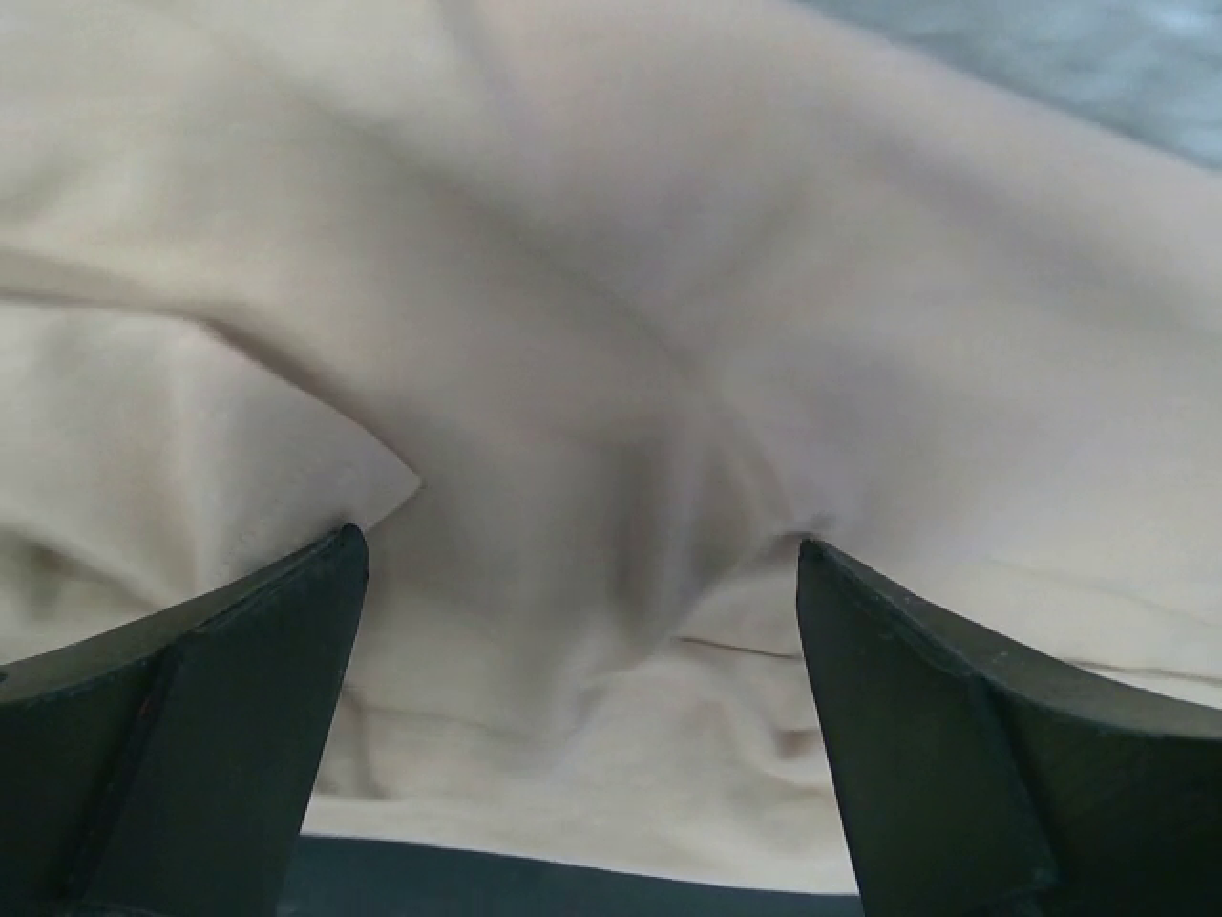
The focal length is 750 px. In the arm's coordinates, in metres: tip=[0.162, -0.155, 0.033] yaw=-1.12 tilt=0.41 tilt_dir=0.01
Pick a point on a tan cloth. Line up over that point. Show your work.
Tan cloth: pixel (684, 285)
Where the gripper would land: (562, 484)
Offset right in the image ≈ 0.026 m
Offset up in the image ≈ 0.046 m
Image right, in the arm's axes = (cos(yaw), sin(yaw)) = (cos(-1.12), sin(-1.12)) = (0.436, -0.900)
Image up, in the arm's axes = (-sin(yaw), cos(yaw)) = (0.900, 0.436)
Move = offset right × image right + offset up × image up = 0.026 × (0.436, -0.900) + 0.046 × (0.900, 0.436) = (0.053, -0.003) m
Target = tip + move = (0.162, -0.155) + (0.053, -0.003) = (0.215, -0.158) m
Distance to move = √(0.053² + (-0.003)²) = 0.053 m
Lined up before moving (within 0.02 m)? 0.053 ≥ 0.02, so no
